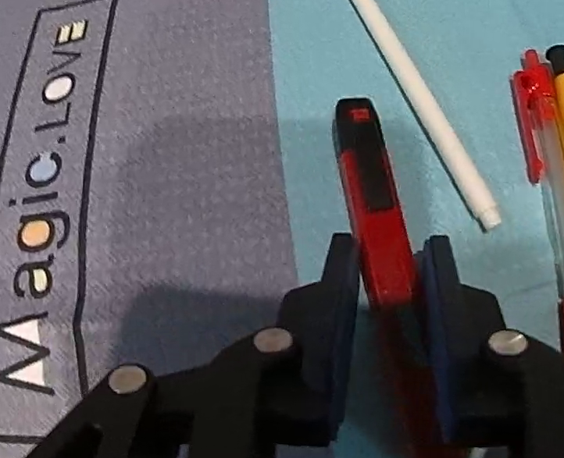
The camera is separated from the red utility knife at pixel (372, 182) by 12.8cm.
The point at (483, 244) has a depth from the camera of 12.8cm.
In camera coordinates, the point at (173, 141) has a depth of 14.6cm.
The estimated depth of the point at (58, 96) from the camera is 15.4cm.
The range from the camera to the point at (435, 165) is 13.8cm.
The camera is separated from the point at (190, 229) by 13.6cm.
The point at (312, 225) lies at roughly 13.4cm from the camera.
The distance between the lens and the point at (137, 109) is 15.0cm.
